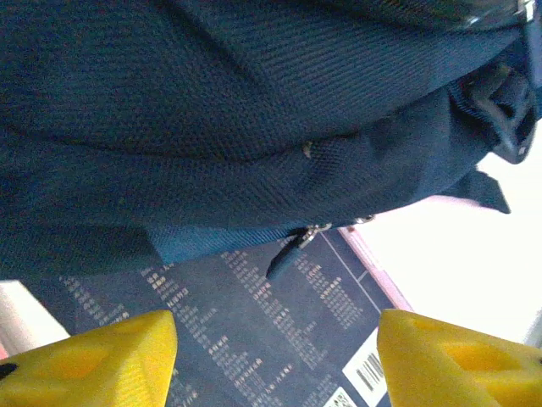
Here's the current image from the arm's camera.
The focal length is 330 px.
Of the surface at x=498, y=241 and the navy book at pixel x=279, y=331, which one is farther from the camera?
the surface at x=498, y=241
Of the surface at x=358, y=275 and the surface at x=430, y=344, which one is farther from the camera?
the surface at x=358, y=275
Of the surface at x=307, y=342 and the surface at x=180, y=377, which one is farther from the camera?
the surface at x=307, y=342
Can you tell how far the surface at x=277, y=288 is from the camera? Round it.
17 cm
